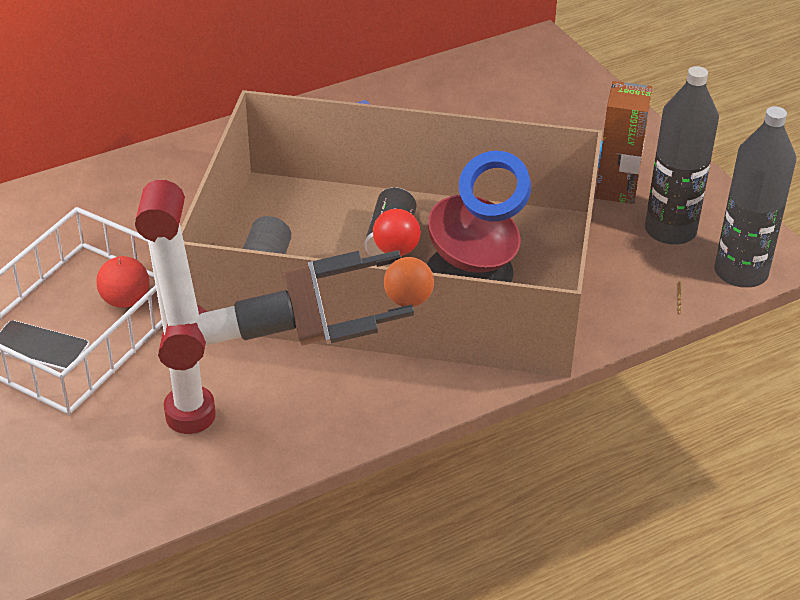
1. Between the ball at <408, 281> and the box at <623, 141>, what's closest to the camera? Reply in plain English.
The ball is the nearer one.
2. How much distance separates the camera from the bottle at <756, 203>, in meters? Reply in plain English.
Somewhere near 2.25 meters.
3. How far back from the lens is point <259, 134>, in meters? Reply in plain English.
It's roughly 2.51 meters from the lens.
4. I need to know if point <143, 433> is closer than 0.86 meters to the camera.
nope
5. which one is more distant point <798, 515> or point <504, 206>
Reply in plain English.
Point <798, 515> is more distant.
